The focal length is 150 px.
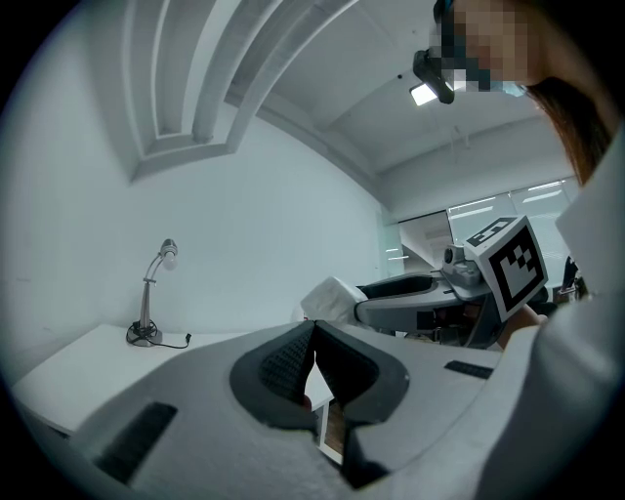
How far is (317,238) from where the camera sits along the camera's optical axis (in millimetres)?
1211

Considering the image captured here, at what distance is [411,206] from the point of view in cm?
233.0

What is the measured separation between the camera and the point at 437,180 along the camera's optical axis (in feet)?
6.594

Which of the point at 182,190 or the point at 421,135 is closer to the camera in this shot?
the point at 182,190

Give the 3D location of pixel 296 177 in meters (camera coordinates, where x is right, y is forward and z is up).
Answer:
(-0.144, 1.164, 0.606)

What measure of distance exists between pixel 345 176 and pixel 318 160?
0.441m

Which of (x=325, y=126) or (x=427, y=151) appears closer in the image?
(x=325, y=126)

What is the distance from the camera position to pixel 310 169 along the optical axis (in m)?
1.297

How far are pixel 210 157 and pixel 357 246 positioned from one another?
1.536 meters

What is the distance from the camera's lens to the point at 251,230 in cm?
85.9

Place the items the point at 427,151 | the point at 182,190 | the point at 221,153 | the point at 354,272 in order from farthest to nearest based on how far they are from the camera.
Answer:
1. the point at 427,151
2. the point at 354,272
3. the point at 221,153
4. the point at 182,190

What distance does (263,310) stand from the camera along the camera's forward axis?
2.709 ft

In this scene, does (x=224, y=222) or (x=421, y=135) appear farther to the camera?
(x=421, y=135)

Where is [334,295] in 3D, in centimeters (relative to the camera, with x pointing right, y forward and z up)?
(2.5, 17.1, -5.6)

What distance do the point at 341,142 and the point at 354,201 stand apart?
119.7 centimetres

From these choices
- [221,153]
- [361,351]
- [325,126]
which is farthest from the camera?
[325,126]

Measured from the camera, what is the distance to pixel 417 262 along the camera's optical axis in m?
3.444

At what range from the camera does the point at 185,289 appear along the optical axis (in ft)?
1.896

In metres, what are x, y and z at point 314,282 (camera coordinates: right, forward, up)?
(0.011, 1.123, -0.261)

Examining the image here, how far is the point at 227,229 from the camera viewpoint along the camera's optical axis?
2.505ft

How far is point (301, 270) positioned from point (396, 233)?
2.144 metres

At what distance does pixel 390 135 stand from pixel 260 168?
2.408 meters

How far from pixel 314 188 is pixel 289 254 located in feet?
2.214
